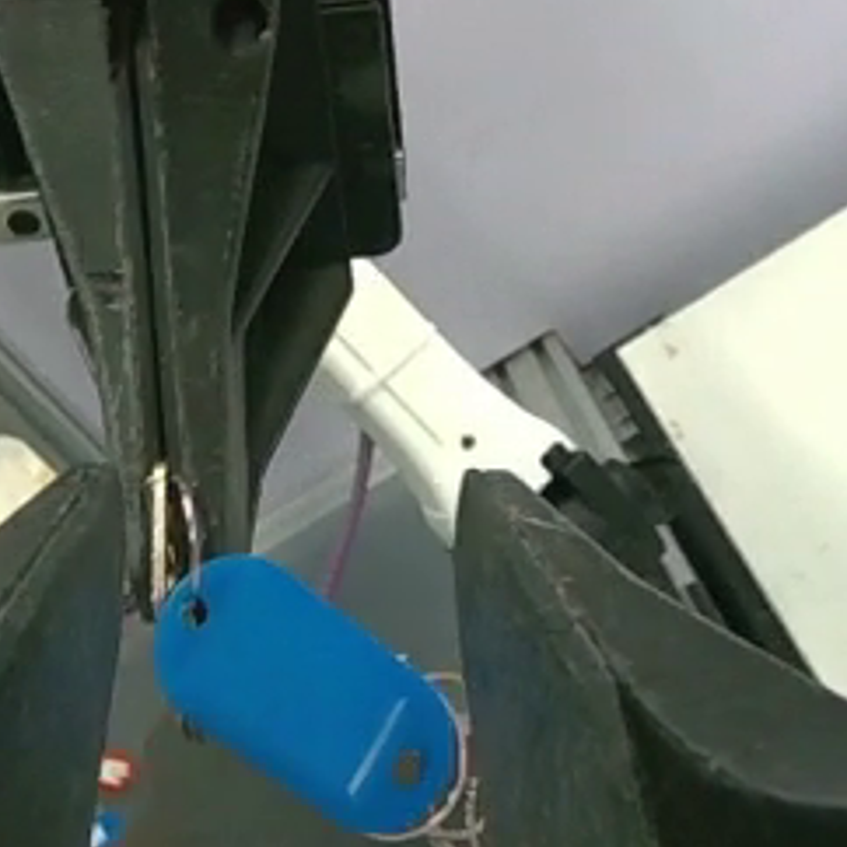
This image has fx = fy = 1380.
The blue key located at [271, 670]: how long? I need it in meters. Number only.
0.043

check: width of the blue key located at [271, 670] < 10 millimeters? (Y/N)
N

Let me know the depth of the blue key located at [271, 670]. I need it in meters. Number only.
0.173

